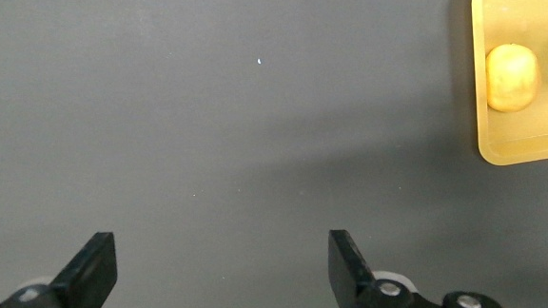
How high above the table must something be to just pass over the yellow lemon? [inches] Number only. 2.3
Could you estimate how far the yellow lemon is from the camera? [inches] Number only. 18.3
